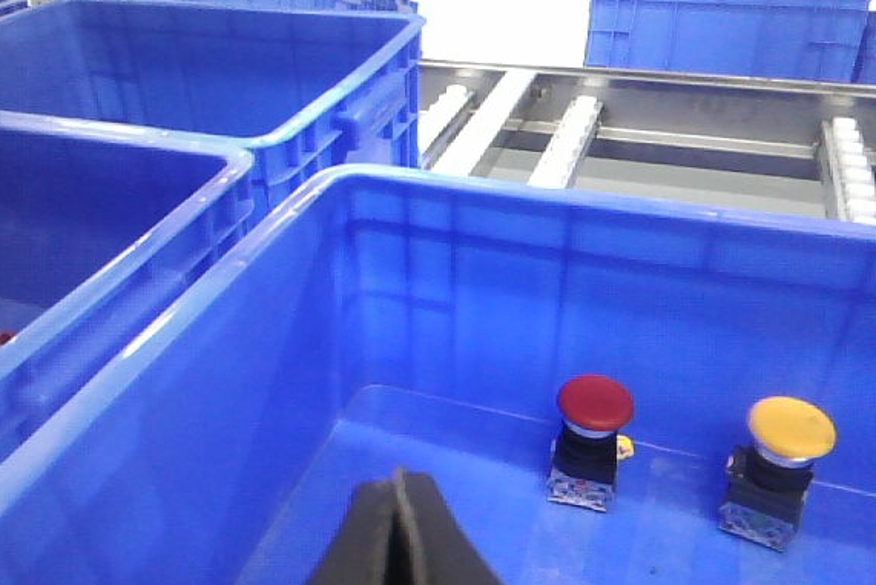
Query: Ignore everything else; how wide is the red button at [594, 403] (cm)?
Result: 3.6
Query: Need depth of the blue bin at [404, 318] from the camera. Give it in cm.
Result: 45.4
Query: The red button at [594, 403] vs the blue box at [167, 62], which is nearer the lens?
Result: red button
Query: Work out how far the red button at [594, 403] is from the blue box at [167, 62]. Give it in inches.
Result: 23.5
